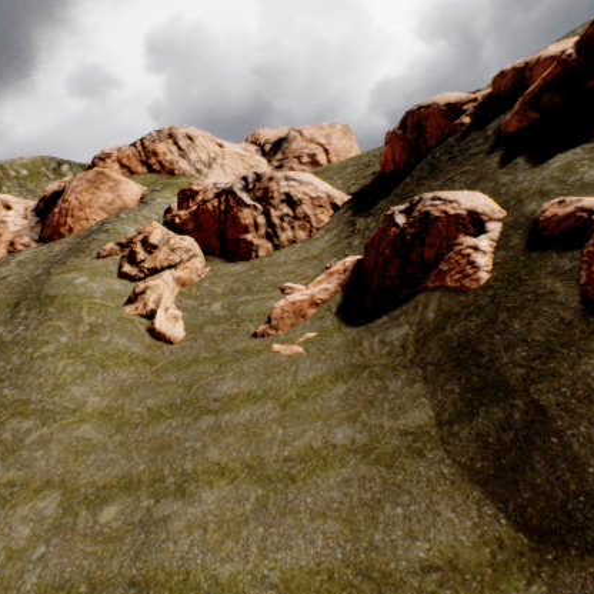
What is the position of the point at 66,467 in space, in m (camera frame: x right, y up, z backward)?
(-7.38, -5.36, -14.54)

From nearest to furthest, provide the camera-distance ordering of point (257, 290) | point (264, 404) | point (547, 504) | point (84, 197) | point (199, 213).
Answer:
point (547, 504) → point (264, 404) → point (257, 290) → point (199, 213) → point (84, 197)

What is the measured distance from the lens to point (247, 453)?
13026mm

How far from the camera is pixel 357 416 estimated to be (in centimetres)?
1293

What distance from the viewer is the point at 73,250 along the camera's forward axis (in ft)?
94.8

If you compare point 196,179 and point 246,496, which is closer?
point 246,496

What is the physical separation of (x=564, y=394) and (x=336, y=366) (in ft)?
22.1

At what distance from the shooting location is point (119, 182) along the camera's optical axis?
3673cm

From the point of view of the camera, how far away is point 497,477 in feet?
31.3

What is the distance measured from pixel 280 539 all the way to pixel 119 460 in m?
6.54

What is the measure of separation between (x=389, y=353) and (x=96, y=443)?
1002cm

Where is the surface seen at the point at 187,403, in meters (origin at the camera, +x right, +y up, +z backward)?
(-3.88, -3.63, -16.16)

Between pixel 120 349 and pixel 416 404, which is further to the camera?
pixel 120 349

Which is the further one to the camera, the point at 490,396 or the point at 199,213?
the point at 199,213

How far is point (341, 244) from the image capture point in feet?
82.8

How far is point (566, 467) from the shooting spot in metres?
8.82

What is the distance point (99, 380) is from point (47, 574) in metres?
8.20

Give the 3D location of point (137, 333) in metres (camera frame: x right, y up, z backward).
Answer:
(-7.55, -1.66, -21.12)

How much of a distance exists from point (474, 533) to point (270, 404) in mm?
7016

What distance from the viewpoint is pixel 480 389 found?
11252 millimetres

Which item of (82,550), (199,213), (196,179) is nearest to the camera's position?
(82,550)

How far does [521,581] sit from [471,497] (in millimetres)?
1643

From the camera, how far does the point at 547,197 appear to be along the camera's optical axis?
14.8 m
